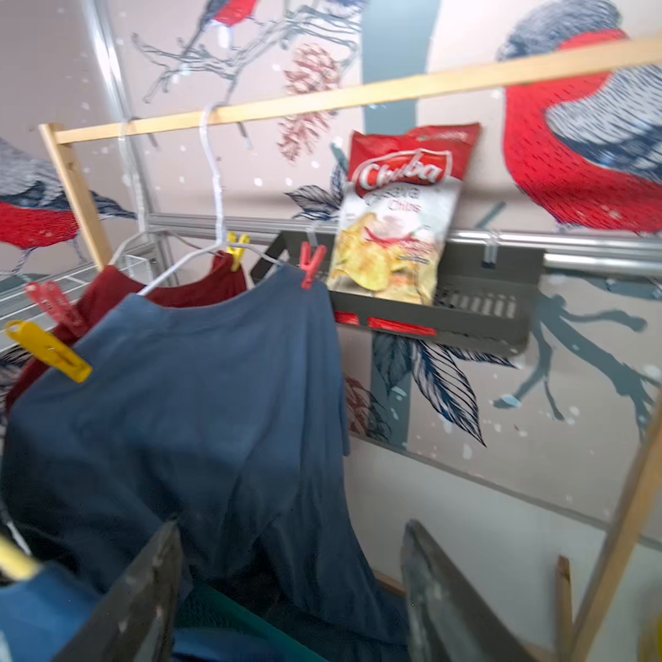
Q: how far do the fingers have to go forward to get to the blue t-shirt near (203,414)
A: 0.230 m
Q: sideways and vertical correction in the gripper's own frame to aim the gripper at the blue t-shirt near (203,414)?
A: 0.085 m left and 0.148 m down
